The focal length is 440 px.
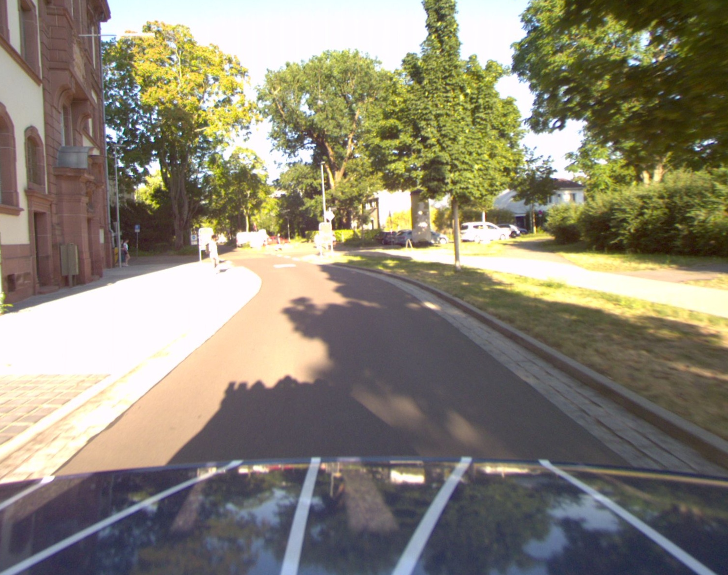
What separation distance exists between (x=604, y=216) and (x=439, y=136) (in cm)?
878

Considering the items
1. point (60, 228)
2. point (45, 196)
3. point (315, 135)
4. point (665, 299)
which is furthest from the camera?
point (315, 135)

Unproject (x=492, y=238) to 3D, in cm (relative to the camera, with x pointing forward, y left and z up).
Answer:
(4118, -1115, 455)

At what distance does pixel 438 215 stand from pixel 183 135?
31369mm

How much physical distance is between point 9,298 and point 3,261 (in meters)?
0.95

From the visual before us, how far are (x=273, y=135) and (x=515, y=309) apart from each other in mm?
49810

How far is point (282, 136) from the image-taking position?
5174cm

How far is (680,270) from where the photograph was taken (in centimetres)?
1268

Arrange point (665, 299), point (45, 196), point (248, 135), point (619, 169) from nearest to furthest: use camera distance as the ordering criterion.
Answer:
point (619, 169) → point (665, 299) → point (45, 196) → point (248, 135)

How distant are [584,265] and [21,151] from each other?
707 inches

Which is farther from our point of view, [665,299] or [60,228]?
[60,228]

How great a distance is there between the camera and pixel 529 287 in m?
11.5

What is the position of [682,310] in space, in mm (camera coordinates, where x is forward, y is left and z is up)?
(8148, -5206, -331)

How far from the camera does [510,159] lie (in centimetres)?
2193

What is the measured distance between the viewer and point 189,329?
26.2 ft

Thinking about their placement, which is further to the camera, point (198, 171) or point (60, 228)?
point (198, 171)

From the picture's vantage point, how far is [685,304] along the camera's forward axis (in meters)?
8.57

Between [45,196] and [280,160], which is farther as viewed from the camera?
[280,160]

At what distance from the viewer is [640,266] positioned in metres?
14.3

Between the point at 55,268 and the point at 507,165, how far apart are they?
19.4 metres

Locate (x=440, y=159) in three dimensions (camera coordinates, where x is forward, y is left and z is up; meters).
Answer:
(12.81, -2.12, 3.72)

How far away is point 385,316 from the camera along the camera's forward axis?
889 centimetres

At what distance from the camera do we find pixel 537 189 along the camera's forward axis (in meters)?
42.6
